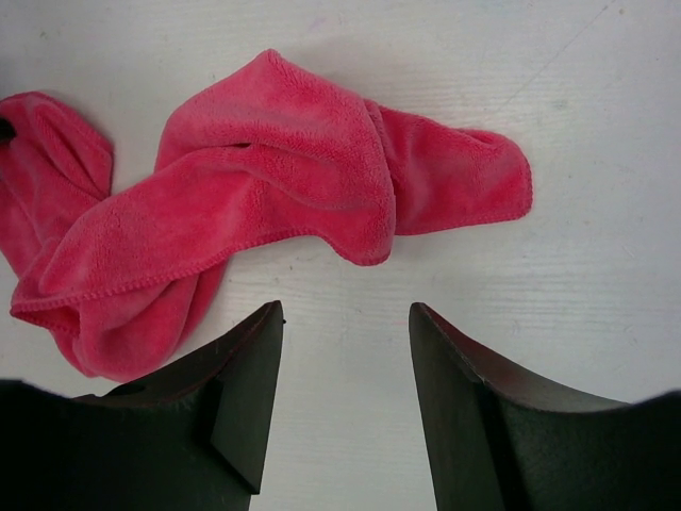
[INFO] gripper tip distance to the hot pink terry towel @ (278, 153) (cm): 9.0
